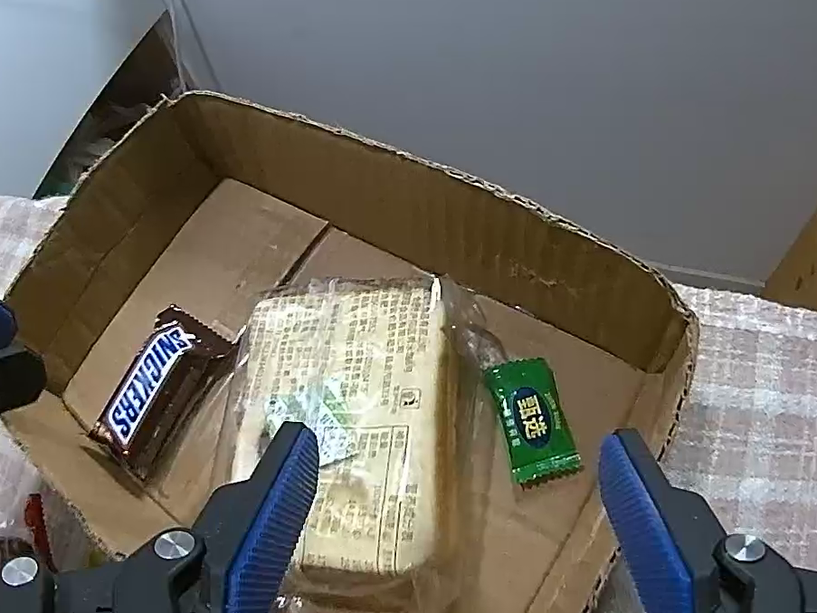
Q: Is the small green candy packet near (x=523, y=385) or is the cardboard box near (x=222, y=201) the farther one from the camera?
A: cardboard box
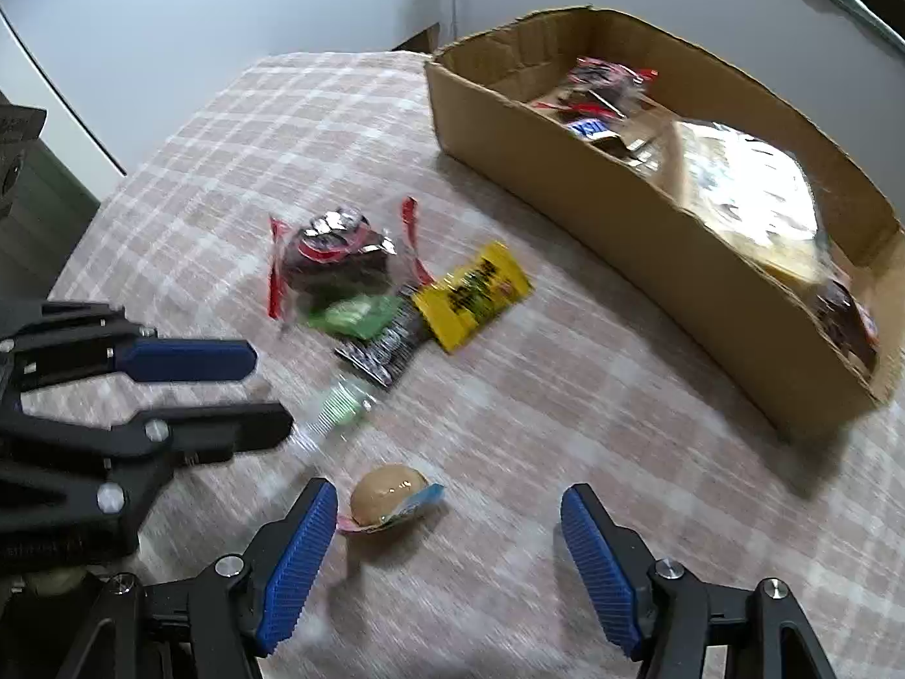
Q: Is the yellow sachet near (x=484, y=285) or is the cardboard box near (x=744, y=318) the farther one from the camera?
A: yellow sachet
